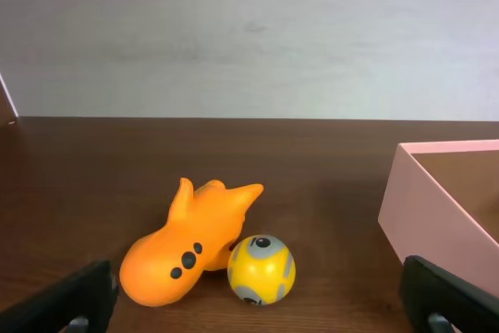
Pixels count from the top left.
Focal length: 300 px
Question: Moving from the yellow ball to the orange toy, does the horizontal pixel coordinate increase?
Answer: no

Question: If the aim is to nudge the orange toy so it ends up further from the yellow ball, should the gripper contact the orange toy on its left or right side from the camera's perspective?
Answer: right

